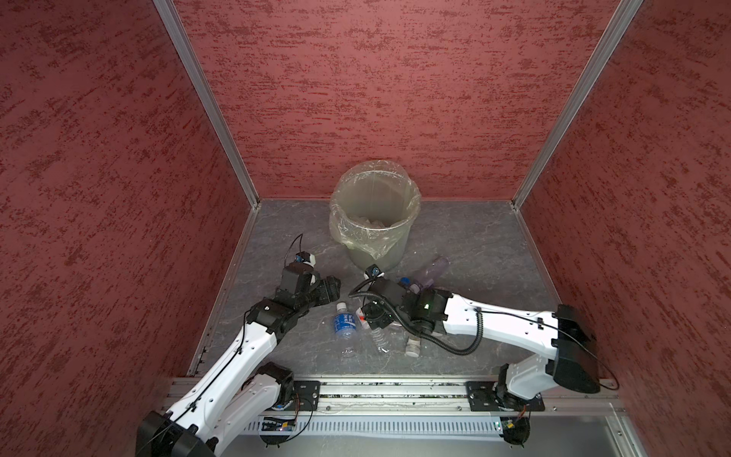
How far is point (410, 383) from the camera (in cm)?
79.5
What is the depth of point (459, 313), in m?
0.506
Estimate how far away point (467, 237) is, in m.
1.118
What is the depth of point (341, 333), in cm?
84.9
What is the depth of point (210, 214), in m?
0.951
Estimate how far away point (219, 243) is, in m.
1.013
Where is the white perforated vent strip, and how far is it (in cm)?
(249, 427), 56.2 cm
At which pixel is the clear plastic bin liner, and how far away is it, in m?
(372, 201), 1.024 m
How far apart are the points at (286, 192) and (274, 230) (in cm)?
20.7
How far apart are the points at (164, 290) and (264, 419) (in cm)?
43.8
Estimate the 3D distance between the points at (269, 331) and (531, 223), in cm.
111.9
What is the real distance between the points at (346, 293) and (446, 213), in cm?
55.6
